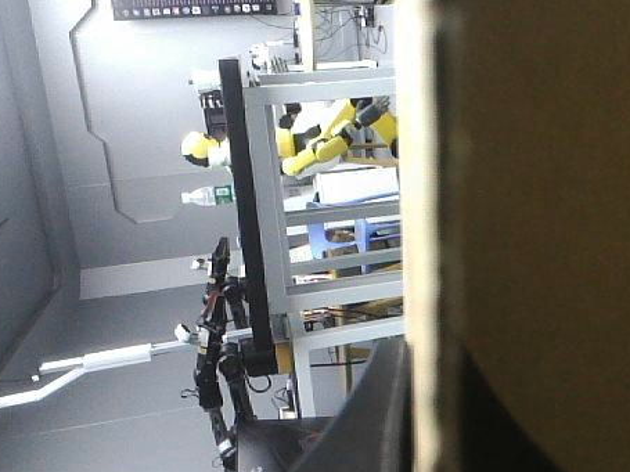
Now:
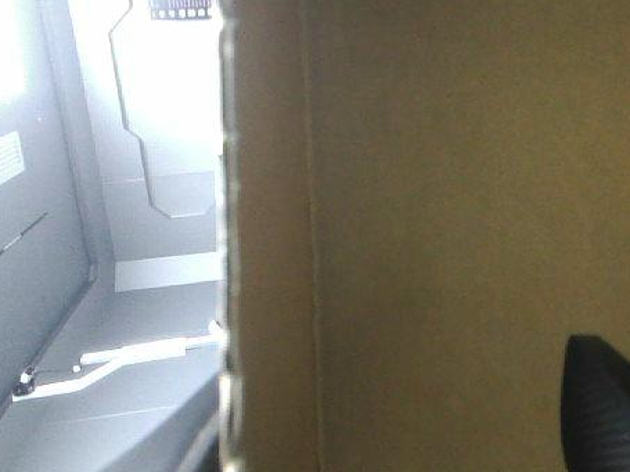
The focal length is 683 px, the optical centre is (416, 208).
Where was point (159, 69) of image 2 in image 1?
[124, 71]
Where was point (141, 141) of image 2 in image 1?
[106, 144]
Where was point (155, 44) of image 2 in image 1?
[119, 45]
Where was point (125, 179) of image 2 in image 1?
[89, 183]
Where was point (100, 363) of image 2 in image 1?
[61, 372]
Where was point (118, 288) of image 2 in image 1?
[82, 296]
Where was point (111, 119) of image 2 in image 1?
[73, 121]
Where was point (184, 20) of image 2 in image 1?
[150, 19]
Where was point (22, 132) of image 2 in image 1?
out of view
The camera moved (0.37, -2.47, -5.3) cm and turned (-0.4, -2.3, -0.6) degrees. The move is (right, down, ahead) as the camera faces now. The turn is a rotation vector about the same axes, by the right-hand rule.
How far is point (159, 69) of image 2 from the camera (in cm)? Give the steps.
Same point in image 1: (124, 71)
Lens distortion: small
Corrected for the turn = (124, 71) rotated by (0.4, 2.3, 0.6) degrees = (157, 65)
Shift in y = 65 - 69 = -4 px, too small to triangulate
Estimated depth: about 520.6 cm
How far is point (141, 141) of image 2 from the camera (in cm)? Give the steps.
Same point in image 1: (106, 144)
Lens distortion: small
Corrected for the turn = (106, 144) rotated by (0.4, 2.3, 0.6) degrees = (139, 137)
Shift in y = 137 - 141 = -4 px, too small to triangulate
Estimated depth: about 527.3 cm
